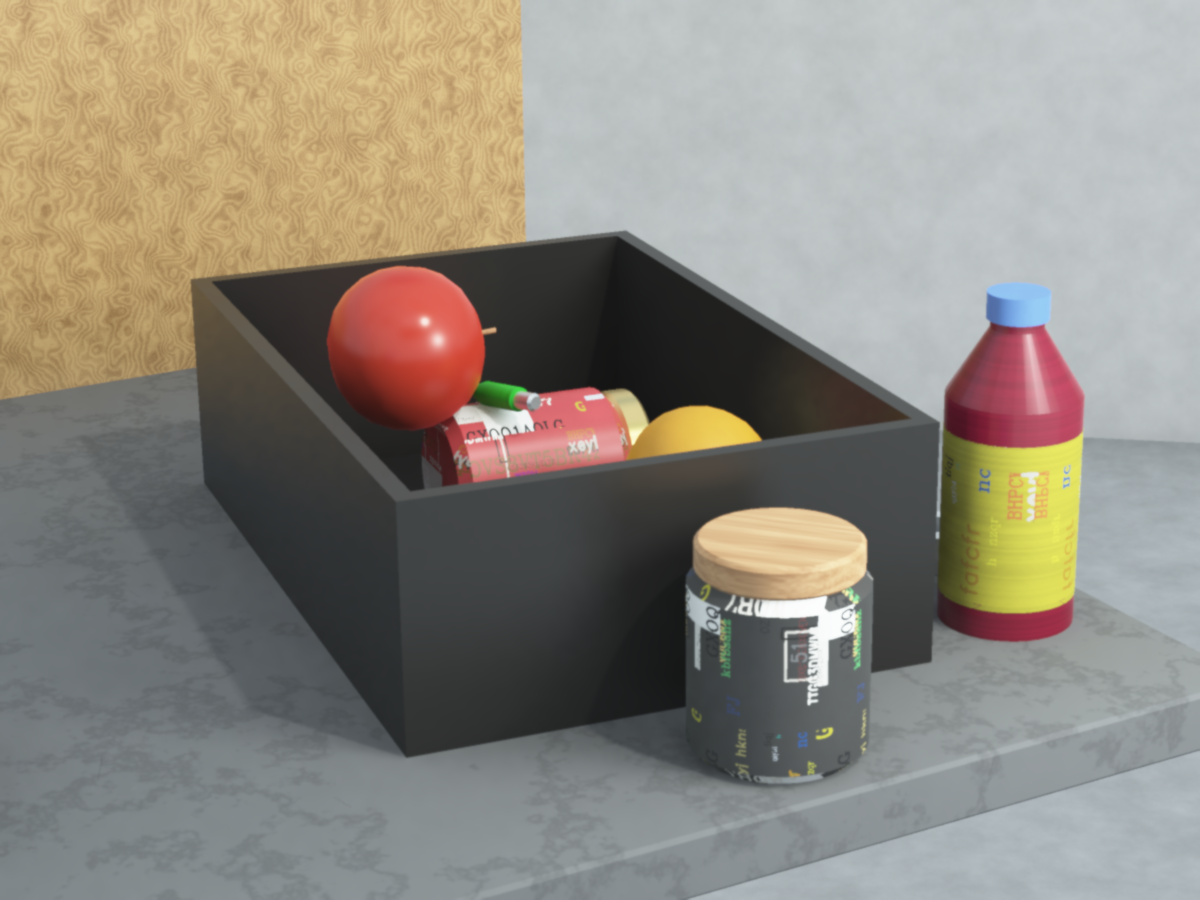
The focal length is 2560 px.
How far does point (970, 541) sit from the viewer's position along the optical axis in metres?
1.23

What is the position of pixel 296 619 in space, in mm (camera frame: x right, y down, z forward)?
(-150, 84, 1269)

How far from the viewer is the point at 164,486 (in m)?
1.45

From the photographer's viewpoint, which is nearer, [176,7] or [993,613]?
[993,613]

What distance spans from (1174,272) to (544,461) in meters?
2.51

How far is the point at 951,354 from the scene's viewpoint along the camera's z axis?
12.359 ft

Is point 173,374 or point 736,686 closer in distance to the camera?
point 736,686

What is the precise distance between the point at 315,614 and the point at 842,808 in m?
0.30

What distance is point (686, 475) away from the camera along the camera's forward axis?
113.1 centimetres

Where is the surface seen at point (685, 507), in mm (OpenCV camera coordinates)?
(38, 25, 1136)

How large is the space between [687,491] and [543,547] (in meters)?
0.07

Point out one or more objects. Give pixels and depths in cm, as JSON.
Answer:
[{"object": "bottle", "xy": [1010, 478], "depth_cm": 120.6}, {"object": "plug", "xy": [506, 397], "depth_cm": 130.8}]

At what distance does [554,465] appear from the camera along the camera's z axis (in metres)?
1.32

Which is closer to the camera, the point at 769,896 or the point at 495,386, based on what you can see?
the point at 495,386

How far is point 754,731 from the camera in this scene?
3.552 feet

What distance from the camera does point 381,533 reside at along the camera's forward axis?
1.11 meters

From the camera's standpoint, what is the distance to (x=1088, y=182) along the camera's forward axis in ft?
11.96

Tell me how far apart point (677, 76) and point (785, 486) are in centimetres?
261.4
